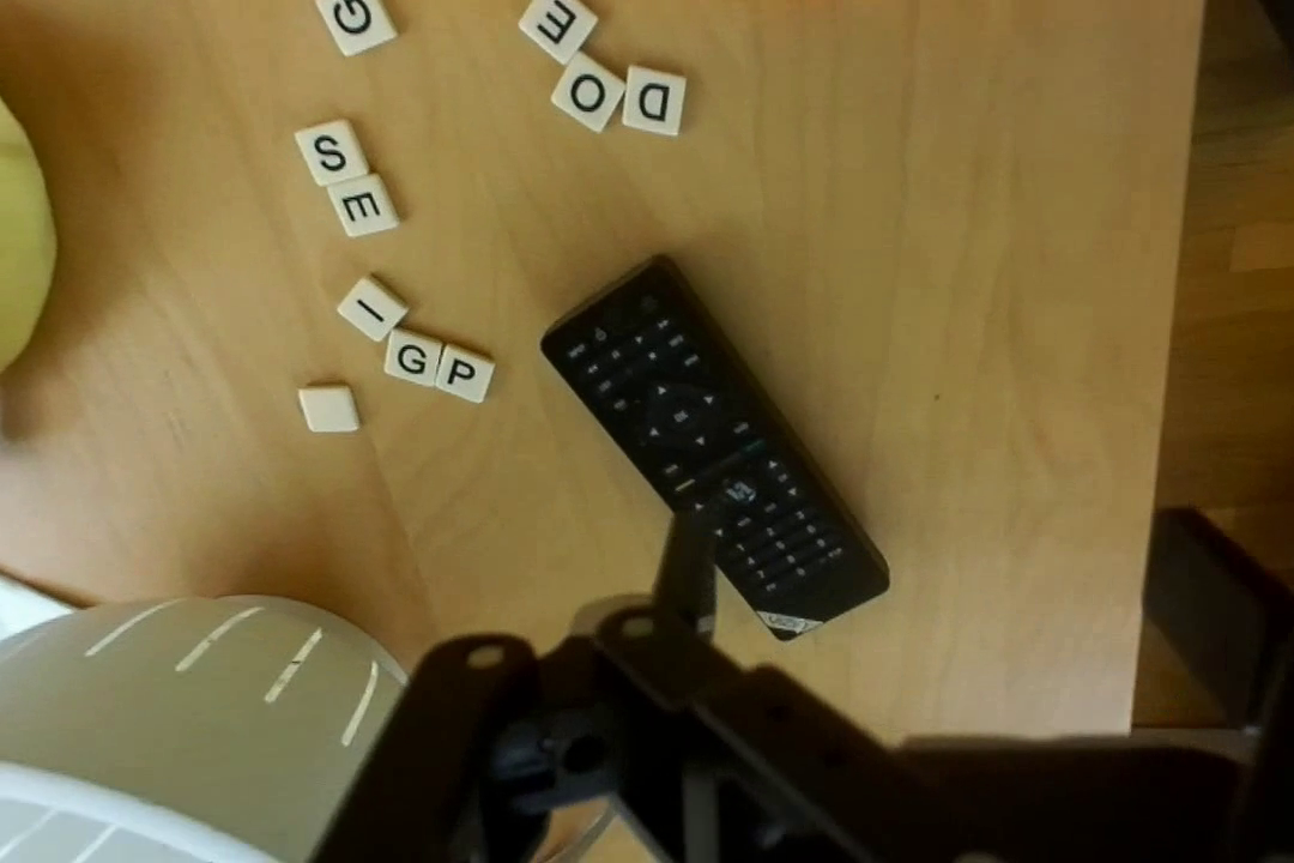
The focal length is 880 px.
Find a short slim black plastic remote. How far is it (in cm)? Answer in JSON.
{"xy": [641, 355], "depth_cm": 31.1}
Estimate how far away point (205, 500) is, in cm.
36.5
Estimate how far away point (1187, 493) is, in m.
1.26
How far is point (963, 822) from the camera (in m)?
0.07
